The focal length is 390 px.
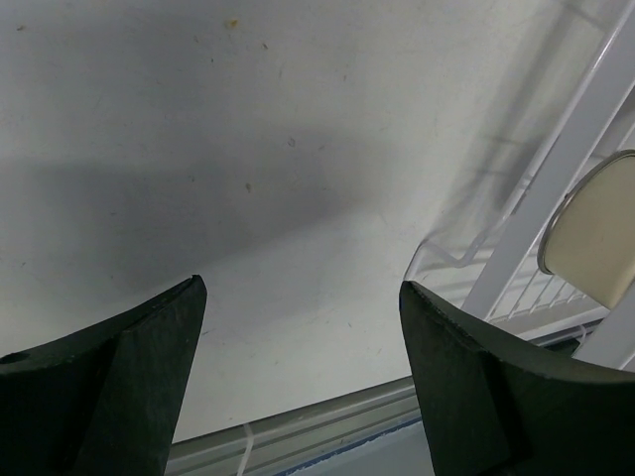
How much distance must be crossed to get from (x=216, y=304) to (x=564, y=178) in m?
0.160

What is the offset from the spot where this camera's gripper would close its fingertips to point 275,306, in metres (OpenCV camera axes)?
(-0.015, 0.016, 0.049)

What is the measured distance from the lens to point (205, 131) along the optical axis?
0.132 metres

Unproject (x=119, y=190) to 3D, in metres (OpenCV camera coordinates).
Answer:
(-0.065, -0.017, 0.128)

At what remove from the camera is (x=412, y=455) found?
17.87 inches

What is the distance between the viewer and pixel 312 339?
9.11 inches

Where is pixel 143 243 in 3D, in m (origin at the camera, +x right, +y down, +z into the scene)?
(-0.064, 0.001, 0.143)

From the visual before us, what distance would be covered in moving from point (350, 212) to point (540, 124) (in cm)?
13.2

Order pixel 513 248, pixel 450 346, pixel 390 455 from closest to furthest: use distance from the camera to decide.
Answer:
pixel 450 346 → pixel 513 248 → pixel 390 455

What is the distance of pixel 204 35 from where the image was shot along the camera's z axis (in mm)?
115

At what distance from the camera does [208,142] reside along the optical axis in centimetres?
13.4

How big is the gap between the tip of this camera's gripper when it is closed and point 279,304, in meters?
0.054

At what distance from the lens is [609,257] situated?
0.589 feet

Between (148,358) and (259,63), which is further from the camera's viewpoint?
(259,63)

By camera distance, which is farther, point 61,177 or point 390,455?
point 390,455

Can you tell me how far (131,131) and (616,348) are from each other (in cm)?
19.0

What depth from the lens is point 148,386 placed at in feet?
0.334

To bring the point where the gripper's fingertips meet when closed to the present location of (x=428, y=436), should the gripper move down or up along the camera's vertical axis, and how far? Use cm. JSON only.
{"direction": "down", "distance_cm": 3.9}

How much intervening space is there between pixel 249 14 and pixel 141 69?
0.037 m

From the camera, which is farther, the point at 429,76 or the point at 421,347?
the point at 429,76

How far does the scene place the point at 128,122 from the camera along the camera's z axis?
11.8cm

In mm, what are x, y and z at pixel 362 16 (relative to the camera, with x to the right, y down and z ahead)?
(16, -79, 136)

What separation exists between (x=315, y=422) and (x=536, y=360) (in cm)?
25.1

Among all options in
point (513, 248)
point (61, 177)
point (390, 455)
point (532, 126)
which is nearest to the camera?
point (61, 177)

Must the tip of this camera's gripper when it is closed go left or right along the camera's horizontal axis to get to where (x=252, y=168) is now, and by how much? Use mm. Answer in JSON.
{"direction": "left", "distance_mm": 18}

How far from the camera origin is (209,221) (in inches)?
5.98

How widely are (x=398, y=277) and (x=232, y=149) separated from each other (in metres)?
0.140
